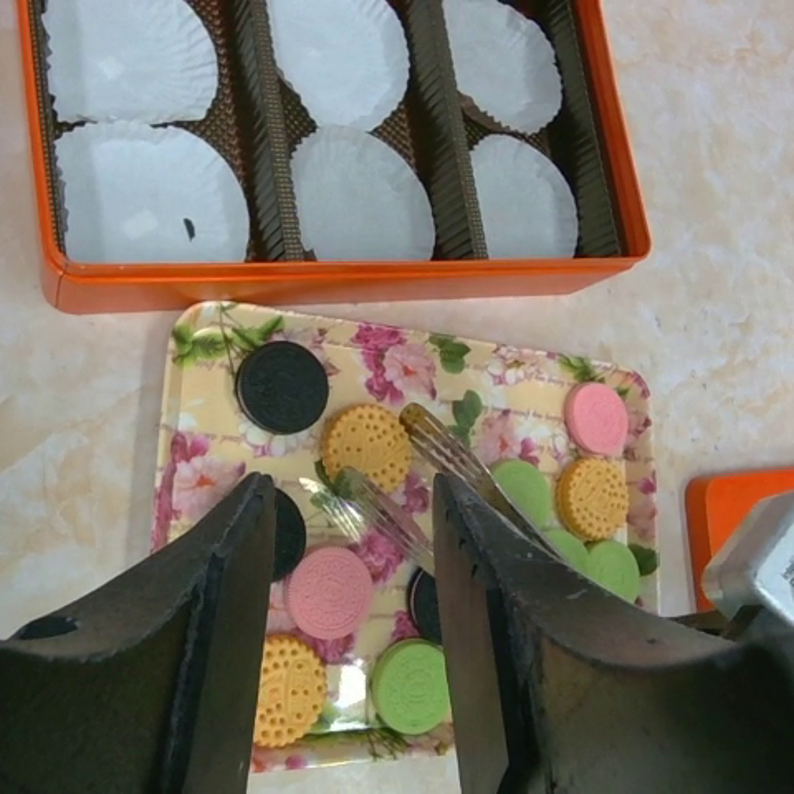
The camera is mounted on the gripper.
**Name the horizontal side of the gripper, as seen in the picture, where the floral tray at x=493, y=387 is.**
Right.

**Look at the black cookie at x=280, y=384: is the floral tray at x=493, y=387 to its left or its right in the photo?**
Right.

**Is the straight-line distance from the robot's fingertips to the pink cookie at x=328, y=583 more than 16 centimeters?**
Yep.

